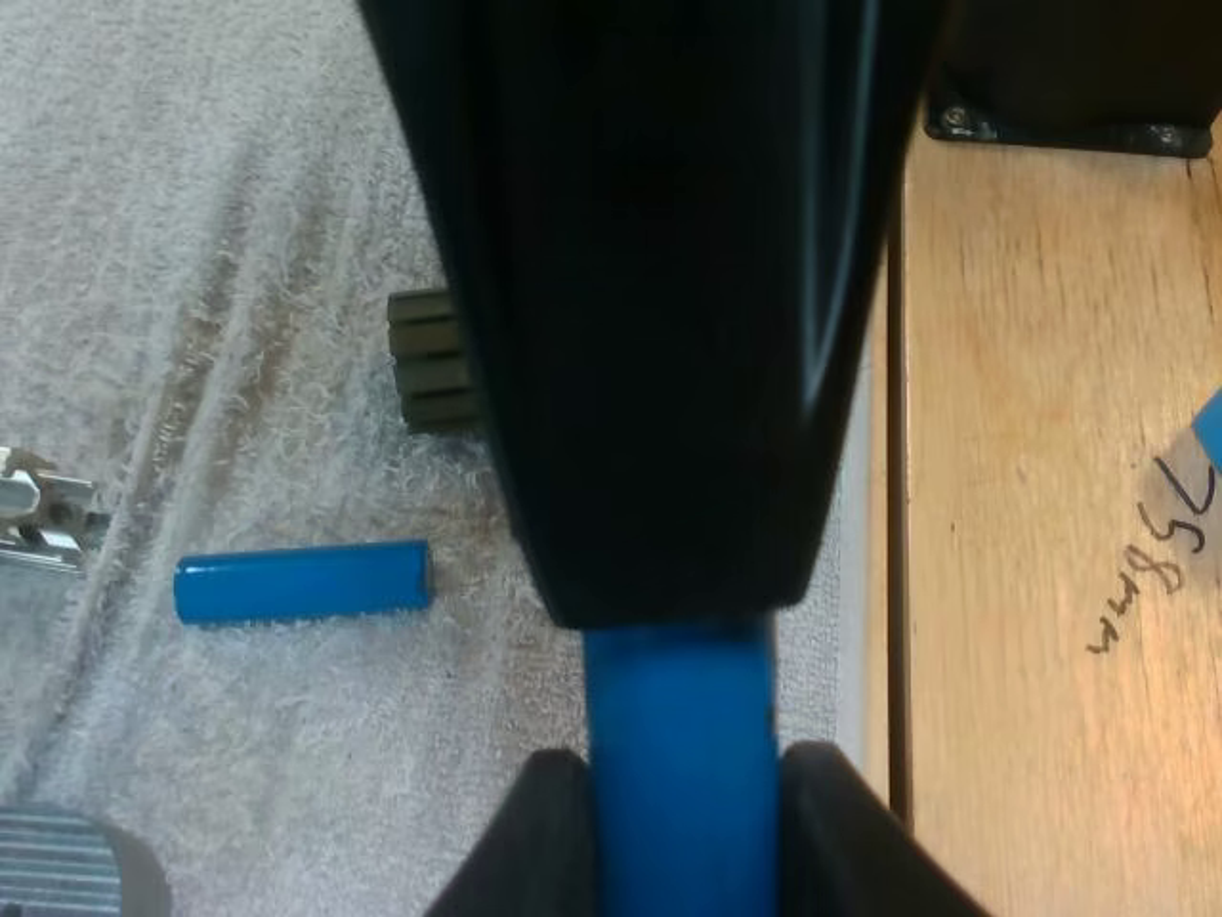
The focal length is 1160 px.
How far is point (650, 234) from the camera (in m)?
0.06
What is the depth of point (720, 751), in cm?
8.5
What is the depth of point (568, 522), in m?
0.07
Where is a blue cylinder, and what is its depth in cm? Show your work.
Location: (678, 734)
Endpoints: (595, 777), (776, 769)
Size in pixels = √((776 - 595)² + (777 - 769)²) = 181 px
Real size ≈ 1.4 cm
Distance = focal length · real size / size in pixels = 1160 · 1.4 / 181 = 9.0 cm
